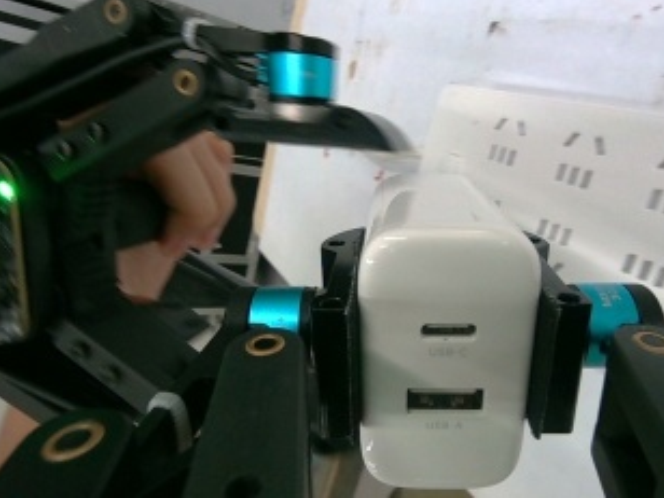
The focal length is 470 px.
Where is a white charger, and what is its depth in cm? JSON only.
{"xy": [449, 261], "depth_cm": 7.6}
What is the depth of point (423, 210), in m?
0.085
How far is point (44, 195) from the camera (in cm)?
12.3
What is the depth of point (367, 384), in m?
0.084
